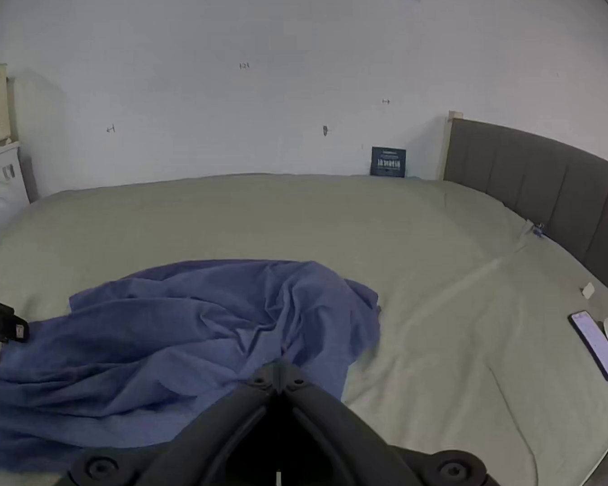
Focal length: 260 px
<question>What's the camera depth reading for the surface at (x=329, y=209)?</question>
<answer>26.2 inches</answer>
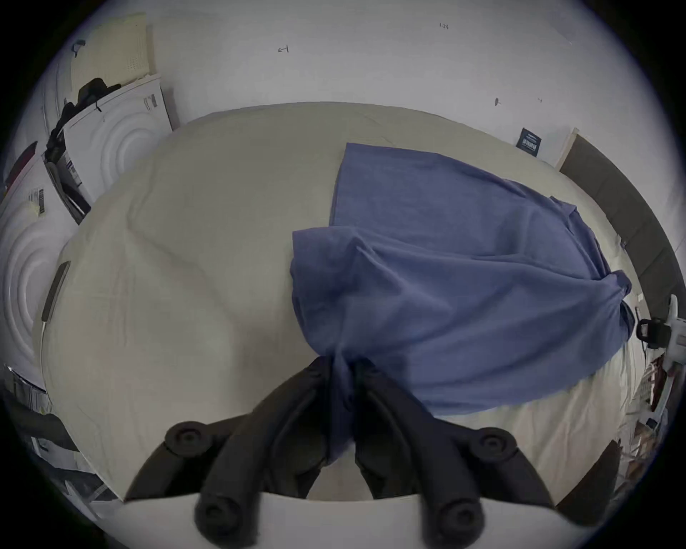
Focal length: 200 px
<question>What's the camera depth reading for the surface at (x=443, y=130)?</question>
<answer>18.3 inches</answer>
